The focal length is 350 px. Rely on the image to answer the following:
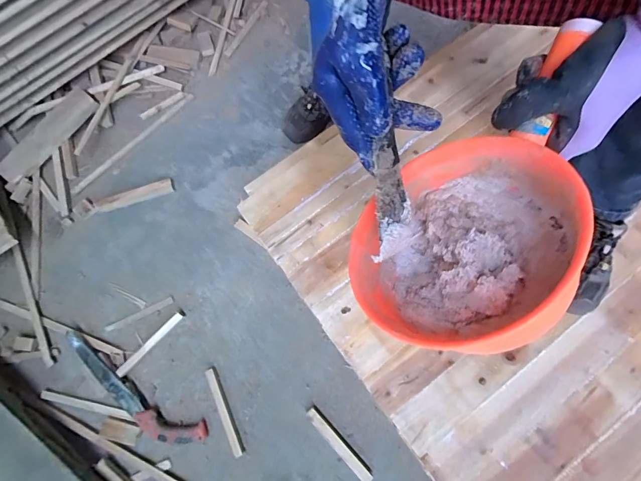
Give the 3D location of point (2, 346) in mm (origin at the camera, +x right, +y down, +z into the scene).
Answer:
(-746, 248, 812)

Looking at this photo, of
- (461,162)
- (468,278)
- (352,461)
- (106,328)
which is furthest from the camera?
(106,328)

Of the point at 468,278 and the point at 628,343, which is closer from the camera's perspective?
the point at 468,278

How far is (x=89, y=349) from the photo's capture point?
790mm

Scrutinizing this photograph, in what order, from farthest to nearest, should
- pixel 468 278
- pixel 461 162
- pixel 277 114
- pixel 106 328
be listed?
pixel 277 114, pixel 106 328, pixel 461 162, pixel 468 278

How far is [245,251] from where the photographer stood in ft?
2.719

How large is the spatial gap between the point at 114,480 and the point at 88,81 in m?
0.971

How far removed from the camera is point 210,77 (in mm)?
939

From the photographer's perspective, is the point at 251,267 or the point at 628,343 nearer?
the point at 628,343

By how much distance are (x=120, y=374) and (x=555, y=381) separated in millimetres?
871

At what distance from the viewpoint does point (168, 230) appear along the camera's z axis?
848 mm

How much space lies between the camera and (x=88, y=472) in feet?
2.366

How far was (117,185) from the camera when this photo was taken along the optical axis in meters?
0.875

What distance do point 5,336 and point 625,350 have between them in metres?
1.285

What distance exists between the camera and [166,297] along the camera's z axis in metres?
0.814

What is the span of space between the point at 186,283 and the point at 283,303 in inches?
9.30

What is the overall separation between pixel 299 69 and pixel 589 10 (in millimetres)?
718

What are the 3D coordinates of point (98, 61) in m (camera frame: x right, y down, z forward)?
(-0.583, -0.472, 0.911)

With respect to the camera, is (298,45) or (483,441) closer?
(483,441)

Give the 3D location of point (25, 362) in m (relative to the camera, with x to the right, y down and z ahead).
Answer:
(-0.681, 0.282, 0.800)

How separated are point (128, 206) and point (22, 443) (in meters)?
0.553

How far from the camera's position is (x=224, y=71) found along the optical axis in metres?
0.940

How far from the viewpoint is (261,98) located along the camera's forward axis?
3.041 ft
